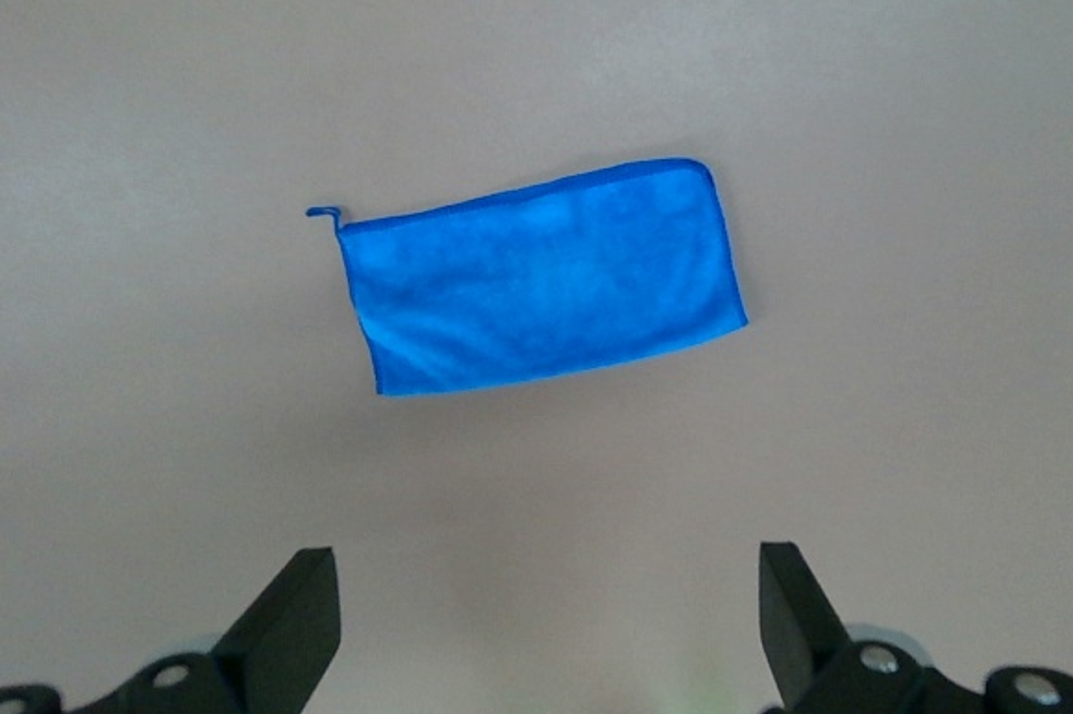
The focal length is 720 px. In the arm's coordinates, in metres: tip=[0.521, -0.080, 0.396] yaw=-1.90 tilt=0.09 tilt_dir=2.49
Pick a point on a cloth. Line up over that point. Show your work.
Cloth: at (598, 267)
Spot straight below the gripper: (592, 268)
Gap right in the image ≈ 0.005 m
Gap up in the image ≈ 0.002 m
Image right, in the arm's axes = (cos(yaw), sin(yaw)) = (cos(-1.90), sin(-1.90)) = (-0.323, -0.946)
Image up, in the arm's axes = (-sin(yaw), cos(yaw)) = (0.946, -0.323)
Move = gap right · image right + gap up · image up = 0.005 · (-0.323, -0.946) + 0.002 · (0.946, -0.323) = (0.000, -0.005) m
New position = tip + move = (0.521, -0.080) + (0.000, -0.005) = (0.521, -0.085) m
Length of the move = √(0.000² + (-0.005)²) = 0.005 m
Lined up to begin with (within 0.02 m)? 0.005 < 0.02, so yes
